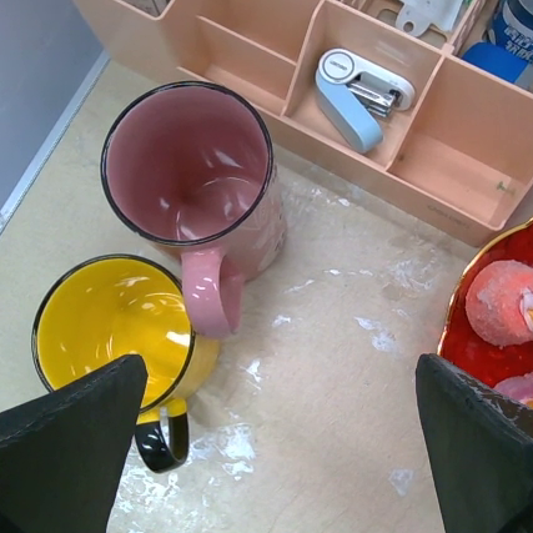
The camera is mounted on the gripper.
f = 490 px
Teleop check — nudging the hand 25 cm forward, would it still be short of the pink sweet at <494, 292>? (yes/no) No
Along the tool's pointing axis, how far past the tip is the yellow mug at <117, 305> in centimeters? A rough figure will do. About 13 cm
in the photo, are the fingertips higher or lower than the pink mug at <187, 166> Lower
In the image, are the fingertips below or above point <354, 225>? Below
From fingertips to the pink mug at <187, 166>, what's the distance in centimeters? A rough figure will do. About 20 cm
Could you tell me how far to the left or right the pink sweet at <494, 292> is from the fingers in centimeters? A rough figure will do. 13 cm to the right
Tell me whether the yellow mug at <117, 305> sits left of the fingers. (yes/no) Yes
